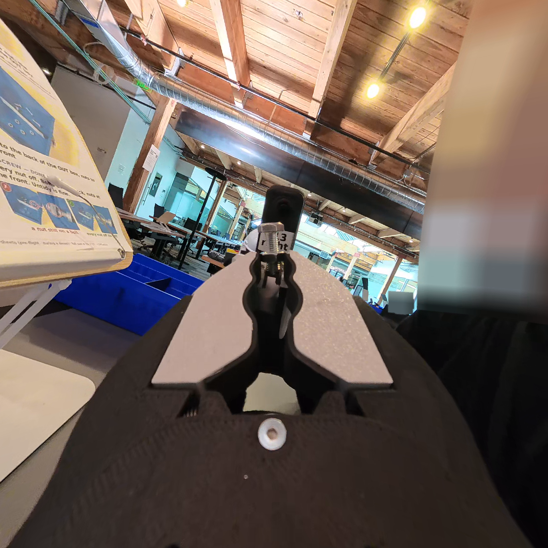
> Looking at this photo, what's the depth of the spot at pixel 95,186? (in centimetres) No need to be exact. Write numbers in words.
Twenty-nine centimetres.
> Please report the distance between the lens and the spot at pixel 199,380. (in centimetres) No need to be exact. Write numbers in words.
Six centimetres.
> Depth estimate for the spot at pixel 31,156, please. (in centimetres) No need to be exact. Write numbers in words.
Twenty-two centimetres.
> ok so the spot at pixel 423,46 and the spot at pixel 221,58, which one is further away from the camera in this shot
The spot at pixel 221,58.
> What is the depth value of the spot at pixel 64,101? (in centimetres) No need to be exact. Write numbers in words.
Four hundred ninety centimetres.
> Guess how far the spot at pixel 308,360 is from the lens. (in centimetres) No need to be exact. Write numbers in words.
Seven centimetres.
